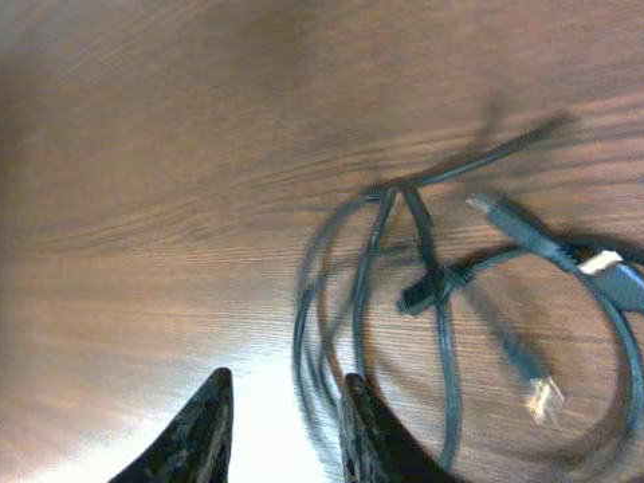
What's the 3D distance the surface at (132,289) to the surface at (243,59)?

~0.235 m

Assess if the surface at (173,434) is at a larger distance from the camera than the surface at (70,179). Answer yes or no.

no

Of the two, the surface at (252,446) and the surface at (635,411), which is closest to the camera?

the surface at (635,411)

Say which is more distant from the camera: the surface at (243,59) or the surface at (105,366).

the surface at (105,366)

